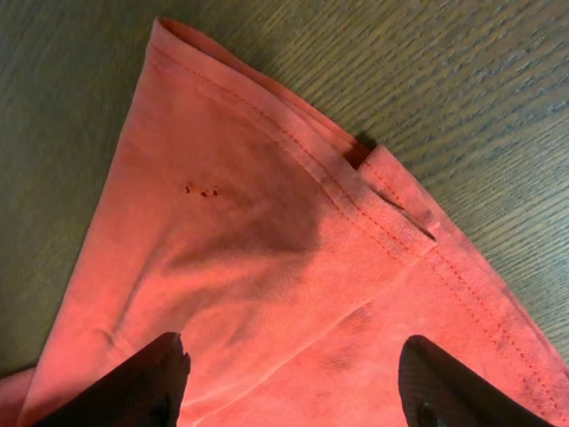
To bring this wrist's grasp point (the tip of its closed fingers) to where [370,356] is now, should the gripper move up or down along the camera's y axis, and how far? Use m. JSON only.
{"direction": "down", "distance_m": 0.032}

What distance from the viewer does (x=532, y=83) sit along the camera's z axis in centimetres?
13.0

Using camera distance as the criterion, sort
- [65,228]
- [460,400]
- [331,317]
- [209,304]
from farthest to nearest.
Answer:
[65,228], [209,304], [331,317], [460,400]

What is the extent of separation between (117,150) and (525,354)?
20.8 cm

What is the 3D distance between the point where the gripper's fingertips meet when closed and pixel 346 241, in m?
0.077

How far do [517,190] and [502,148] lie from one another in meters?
0.017

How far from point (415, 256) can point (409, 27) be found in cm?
8.8

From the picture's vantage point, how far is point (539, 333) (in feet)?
0.500

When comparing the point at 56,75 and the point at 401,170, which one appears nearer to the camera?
the point at 401,170

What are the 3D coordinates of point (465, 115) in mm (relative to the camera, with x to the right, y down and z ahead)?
(67, -36, 140)

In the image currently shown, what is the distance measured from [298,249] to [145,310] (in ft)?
0.336

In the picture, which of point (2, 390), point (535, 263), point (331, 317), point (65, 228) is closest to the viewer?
point (535, 263)

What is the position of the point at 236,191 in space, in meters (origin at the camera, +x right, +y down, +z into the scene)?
(-0.022, -0.010, 0.177)

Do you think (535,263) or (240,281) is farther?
(240,281)

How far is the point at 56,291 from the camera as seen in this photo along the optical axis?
0.241 metres

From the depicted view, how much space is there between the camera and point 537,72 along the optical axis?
5.07 inches

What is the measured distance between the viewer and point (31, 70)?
7.85 inches

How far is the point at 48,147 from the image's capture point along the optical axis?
0.210m

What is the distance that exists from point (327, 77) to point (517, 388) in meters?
0.153

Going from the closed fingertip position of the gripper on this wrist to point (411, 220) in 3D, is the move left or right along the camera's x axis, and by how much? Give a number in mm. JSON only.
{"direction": "right", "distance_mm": 50}

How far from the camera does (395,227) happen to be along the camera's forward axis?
0.156m

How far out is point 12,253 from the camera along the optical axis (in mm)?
244

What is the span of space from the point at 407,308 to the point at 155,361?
120 mm

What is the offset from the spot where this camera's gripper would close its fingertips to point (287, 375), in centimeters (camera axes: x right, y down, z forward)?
(0.0, 4.7, 10.0)

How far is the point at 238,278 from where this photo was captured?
0.187 metres

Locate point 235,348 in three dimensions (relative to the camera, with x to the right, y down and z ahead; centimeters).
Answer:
(-2.5, 6.8, 19.4)

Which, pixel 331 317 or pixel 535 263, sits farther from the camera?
pixel 331 317
